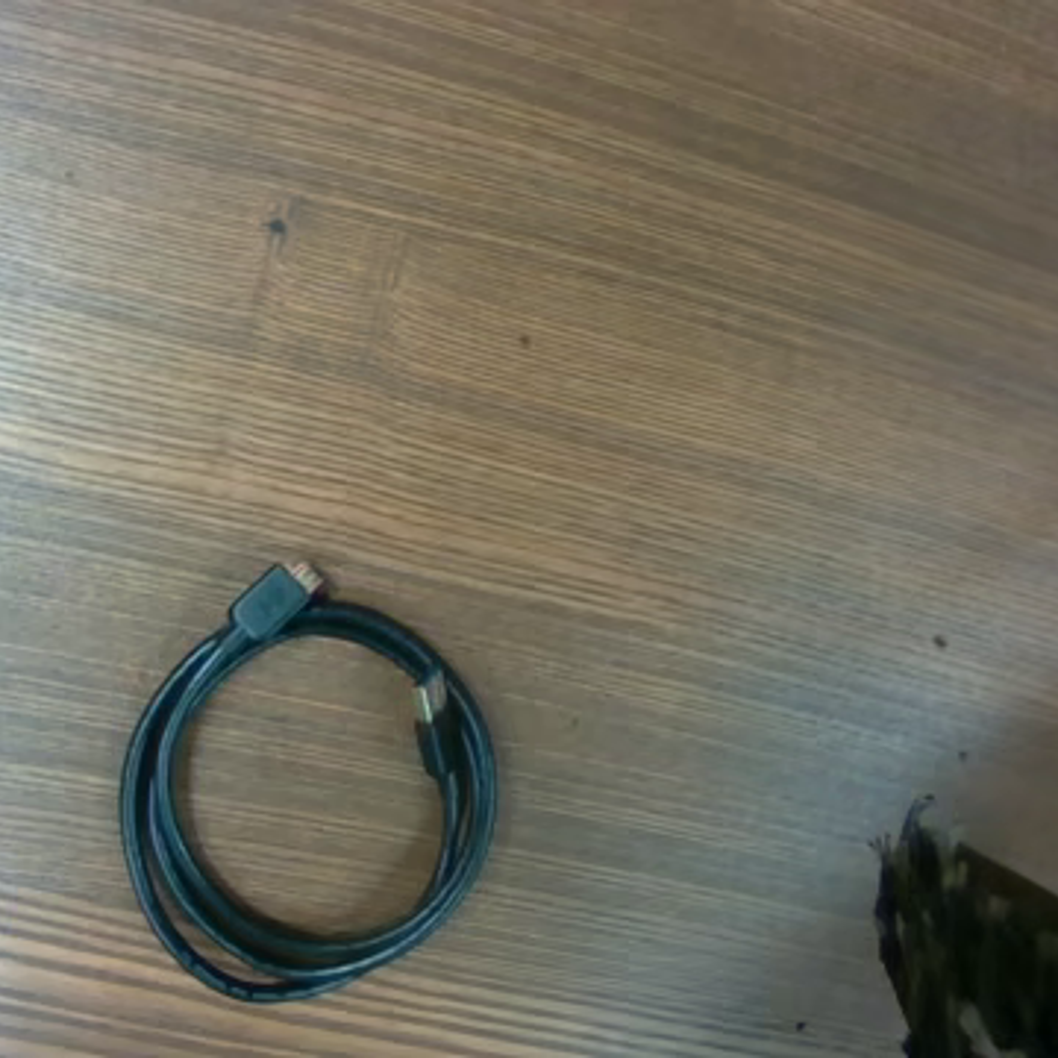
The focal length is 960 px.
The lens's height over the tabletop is 296 millimeters.
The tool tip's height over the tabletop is 203 millimeters.
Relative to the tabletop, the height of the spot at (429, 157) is 0 millimeters.
